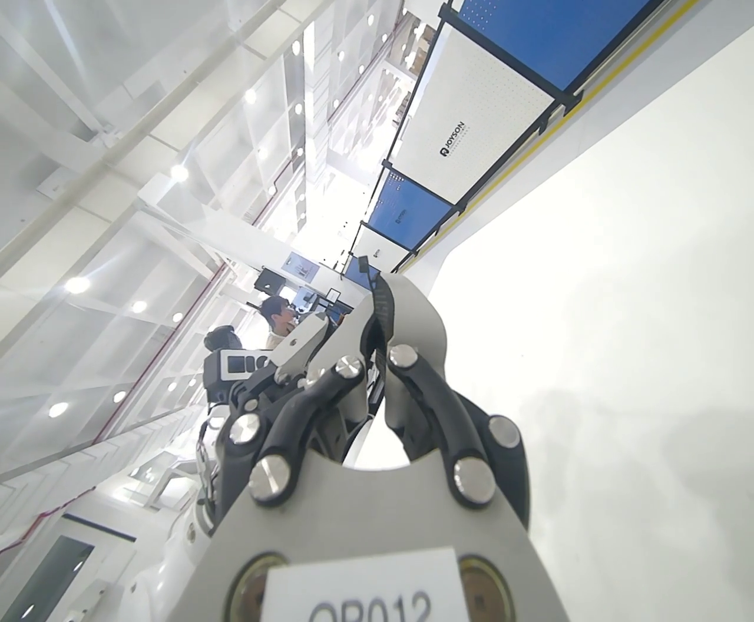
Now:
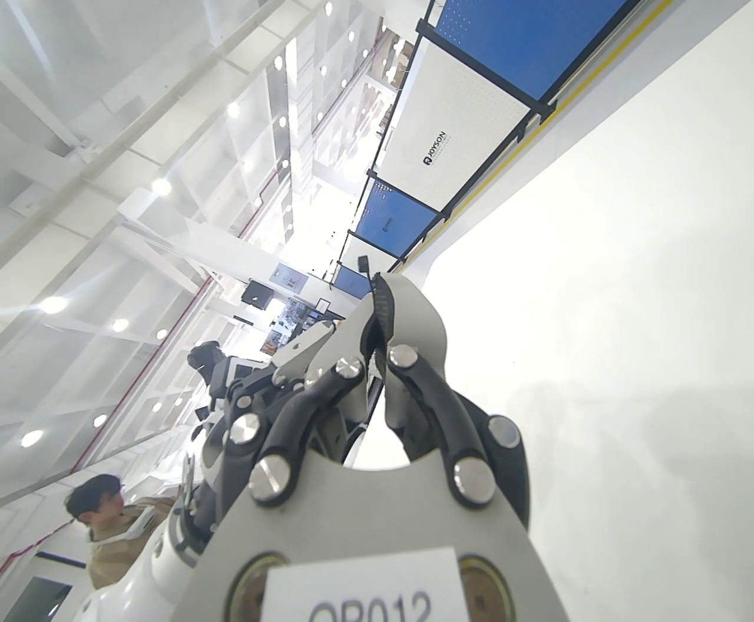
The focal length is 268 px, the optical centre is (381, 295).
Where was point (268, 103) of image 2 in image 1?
[285, 90]
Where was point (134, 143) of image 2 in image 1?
[154, 128]
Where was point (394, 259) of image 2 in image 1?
[406, 252]
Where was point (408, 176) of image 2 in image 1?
[424, 168]
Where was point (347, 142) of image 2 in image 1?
[363, 130]
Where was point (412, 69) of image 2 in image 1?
[432, 56]
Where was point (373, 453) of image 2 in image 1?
[381, 438]
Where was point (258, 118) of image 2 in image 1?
[274, 104]
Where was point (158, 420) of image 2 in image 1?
[173, 399]
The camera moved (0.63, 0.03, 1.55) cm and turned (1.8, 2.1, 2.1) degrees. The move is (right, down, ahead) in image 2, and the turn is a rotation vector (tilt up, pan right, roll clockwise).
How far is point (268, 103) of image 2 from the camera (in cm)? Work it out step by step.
Same point in image 1: (285, 90)
Lens distortion: small
Without the rotation = (285, 90) rotated by (-1.8, -2.1, -2.1) degrees = (269, 104)
Shift in x = 269 - 268 = 1 px, too small to triangulate
Depth ≈ 610.5 cm
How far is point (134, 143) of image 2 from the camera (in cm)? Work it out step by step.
Same point in image 1: (154, 128)
Lens distortion: too large to triangulate
Depth ≈ 447.3 cm
